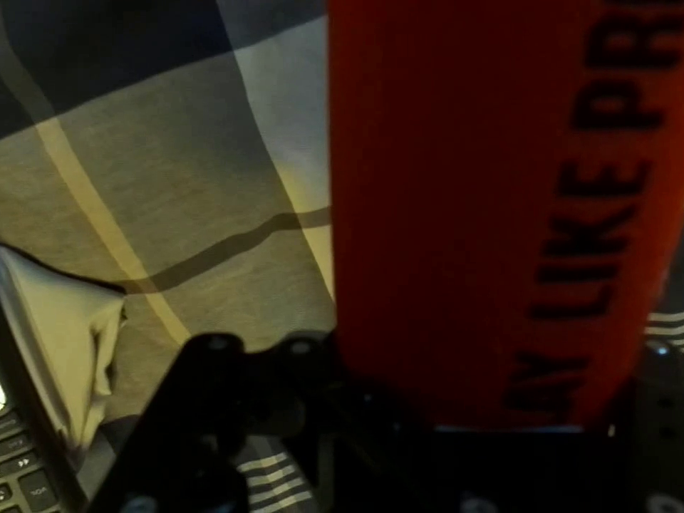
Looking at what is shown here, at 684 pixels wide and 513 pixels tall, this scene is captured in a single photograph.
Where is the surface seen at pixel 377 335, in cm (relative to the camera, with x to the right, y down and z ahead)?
(0.7, 1.5, 9.8)

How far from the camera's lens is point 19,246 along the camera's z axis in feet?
0.75

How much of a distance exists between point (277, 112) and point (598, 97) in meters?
0.17

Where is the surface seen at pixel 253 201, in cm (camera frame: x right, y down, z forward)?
(-4.0, -2.5, 23.5)

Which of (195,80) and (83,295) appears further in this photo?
(83,295)

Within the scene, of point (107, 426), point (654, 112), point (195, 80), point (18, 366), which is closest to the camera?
point (654, 112)

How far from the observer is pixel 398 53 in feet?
0.24

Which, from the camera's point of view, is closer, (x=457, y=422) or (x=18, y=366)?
(x=457, y=422)

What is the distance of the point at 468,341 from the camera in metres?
0.09

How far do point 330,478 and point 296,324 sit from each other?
0.17m

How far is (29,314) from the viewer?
23.5 cm

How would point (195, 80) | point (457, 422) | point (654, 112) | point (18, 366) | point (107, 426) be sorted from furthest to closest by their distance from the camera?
point (107, 426) → point (18, 366) → point (195, 80) → point (457, 422) → point (654, 112)

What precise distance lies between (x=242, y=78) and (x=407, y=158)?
15.1cm

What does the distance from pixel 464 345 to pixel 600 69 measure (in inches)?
1.88

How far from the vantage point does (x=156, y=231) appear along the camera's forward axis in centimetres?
23.3

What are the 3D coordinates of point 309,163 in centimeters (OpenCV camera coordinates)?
(-1.4, -4.1, 23.1)

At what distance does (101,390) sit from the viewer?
266mm

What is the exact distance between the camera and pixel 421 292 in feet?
0.29

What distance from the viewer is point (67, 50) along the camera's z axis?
7.68 inches

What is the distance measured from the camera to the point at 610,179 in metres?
0.07

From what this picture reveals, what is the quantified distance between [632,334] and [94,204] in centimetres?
20.6

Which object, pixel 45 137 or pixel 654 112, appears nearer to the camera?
pixel 654 112

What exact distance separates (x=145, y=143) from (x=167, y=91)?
0.02m
